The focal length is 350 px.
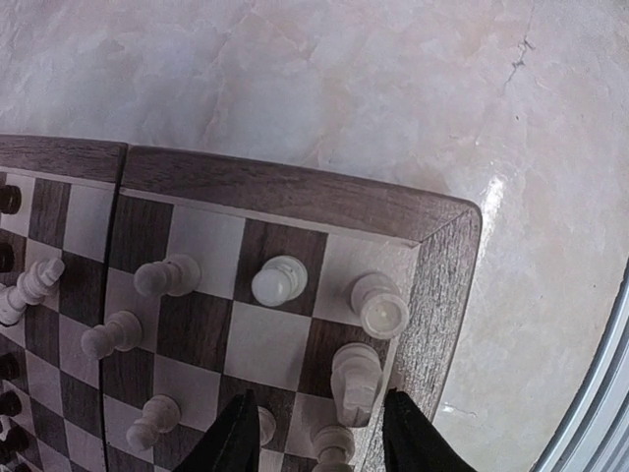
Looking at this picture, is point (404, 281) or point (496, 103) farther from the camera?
point (496, 103)

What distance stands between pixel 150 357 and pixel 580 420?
22.3cm

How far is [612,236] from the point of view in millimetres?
135

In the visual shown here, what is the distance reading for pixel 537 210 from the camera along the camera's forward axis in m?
0.139

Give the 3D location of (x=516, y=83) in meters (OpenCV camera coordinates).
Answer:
(0.098, -0.075, 0.139)

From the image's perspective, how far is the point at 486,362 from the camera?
0.463 feet

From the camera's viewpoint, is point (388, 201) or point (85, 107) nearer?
point (388, 201)

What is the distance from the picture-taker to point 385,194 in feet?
0.394

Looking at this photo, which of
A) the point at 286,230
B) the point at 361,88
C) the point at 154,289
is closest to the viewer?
the point at 154,289

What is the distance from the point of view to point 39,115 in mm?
161

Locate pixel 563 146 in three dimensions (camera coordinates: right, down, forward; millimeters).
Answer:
(122, -45, 137)

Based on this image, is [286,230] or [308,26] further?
[308,26]

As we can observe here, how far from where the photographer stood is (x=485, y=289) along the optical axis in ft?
0.464

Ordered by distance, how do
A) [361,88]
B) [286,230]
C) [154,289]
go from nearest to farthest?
[154,289] → [286,230] → [361,88]

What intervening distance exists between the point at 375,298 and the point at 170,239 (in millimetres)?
82

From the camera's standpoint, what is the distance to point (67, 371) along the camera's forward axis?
131 mm

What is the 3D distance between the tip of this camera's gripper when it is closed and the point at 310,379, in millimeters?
29

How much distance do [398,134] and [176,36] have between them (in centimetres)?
12.6

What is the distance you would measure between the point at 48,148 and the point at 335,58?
0.481 ft

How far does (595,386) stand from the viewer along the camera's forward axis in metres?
0.135

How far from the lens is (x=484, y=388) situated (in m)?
0.141

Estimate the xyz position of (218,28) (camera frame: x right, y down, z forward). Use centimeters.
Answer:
(-5.0, -10.7, 15.1)

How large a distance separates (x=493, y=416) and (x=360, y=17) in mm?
207

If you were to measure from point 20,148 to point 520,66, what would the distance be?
26.4 centimetres

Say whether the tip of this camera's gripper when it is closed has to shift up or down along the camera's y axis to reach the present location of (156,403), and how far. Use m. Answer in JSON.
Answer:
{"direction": "down", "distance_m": 0.017}

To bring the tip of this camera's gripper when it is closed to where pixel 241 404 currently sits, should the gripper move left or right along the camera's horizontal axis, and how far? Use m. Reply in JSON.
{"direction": "left", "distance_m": 0.022}

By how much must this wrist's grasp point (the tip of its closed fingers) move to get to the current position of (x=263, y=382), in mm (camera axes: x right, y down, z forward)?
(-21, 5, 29)
